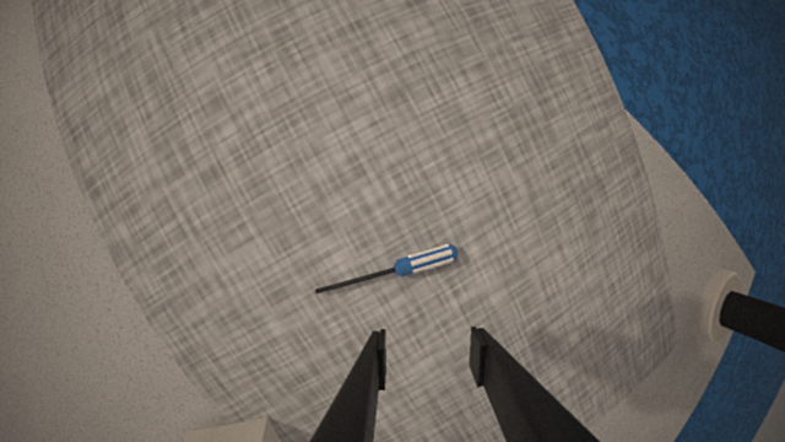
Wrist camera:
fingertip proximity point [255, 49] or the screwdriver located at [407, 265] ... the screwdriver located at [407, 265]
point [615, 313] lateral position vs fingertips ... 185 millimeters to the right
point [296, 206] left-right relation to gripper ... left
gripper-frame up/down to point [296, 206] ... 48 millimeters up
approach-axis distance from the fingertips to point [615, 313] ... 145 millimeters
